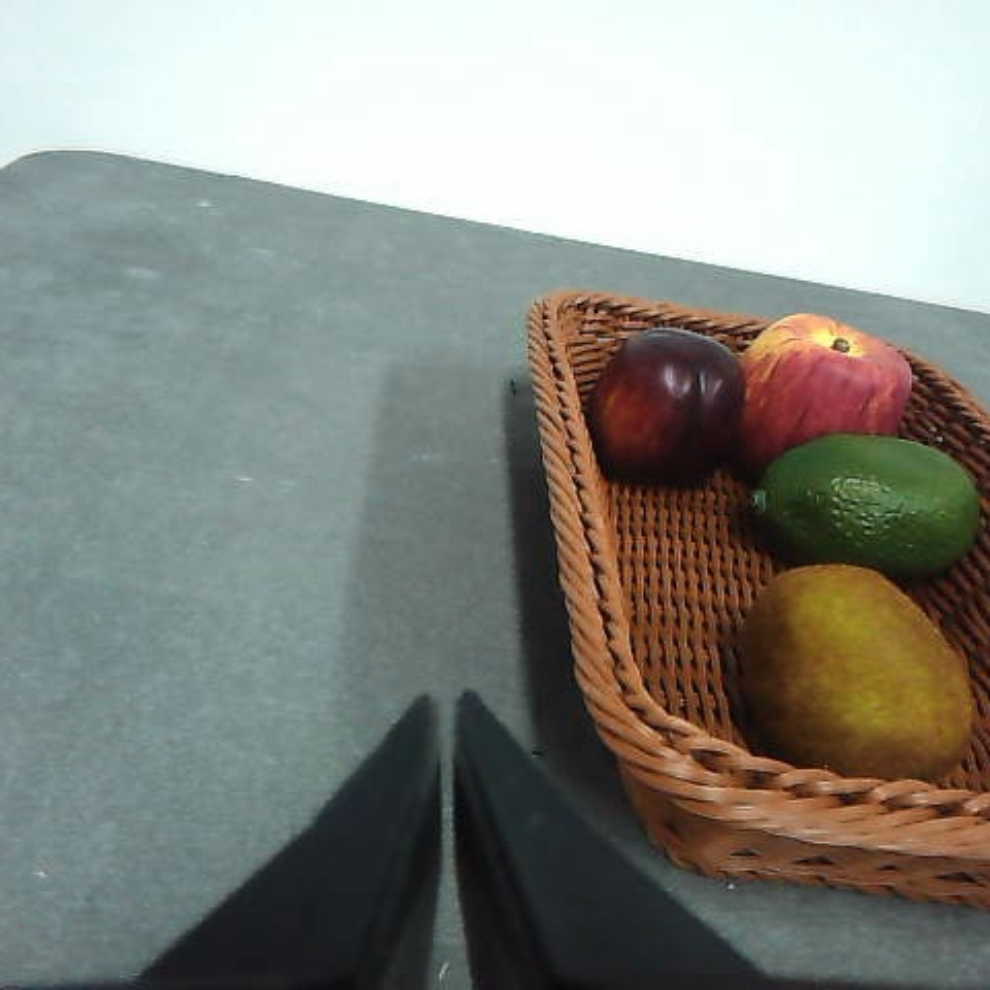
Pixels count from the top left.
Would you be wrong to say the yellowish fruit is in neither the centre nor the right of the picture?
Yes
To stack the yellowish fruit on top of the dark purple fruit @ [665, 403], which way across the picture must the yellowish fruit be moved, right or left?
Left
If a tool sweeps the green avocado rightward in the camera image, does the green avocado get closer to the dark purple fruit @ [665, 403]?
No
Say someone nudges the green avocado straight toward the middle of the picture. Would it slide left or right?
Left
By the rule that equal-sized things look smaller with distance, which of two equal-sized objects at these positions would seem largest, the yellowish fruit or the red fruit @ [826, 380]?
The yellowish fruit
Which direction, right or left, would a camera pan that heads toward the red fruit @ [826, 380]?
Right
